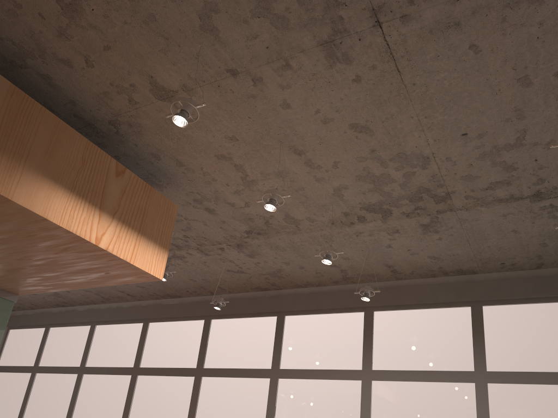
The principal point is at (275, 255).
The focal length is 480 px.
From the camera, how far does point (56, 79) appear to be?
268cm

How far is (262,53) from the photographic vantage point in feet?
7.70

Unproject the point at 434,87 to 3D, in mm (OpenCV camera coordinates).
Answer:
(804, -851, 2430)

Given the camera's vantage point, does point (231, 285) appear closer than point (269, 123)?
No

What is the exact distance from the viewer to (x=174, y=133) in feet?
9.90

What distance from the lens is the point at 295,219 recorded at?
3895mm

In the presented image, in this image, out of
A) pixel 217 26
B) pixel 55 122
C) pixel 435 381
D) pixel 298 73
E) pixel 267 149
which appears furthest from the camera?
pixel 435 381

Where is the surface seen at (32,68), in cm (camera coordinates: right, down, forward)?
(-132, -102, 262)

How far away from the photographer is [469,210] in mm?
3483

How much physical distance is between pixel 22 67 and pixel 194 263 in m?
2.72

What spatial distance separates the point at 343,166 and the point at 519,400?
247cm

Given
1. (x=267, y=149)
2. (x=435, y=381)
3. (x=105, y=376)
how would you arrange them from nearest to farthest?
(x=267, y=149) < (x=435, y=381) < (x=105, y=376)

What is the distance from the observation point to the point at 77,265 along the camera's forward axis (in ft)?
10.4

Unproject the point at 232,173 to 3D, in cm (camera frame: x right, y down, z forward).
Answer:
(-30, -58, 337)

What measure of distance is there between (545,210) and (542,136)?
0.88 metres

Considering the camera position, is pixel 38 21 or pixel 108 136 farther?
pixel 108 136

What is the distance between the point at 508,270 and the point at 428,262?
711 mm

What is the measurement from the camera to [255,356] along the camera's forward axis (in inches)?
210

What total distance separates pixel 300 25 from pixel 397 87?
61 centimetres

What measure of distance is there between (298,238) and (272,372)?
1.69 m

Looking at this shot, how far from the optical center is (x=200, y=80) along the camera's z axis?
257 centimetres

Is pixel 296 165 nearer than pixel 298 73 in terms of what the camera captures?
No

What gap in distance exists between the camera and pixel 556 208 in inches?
131
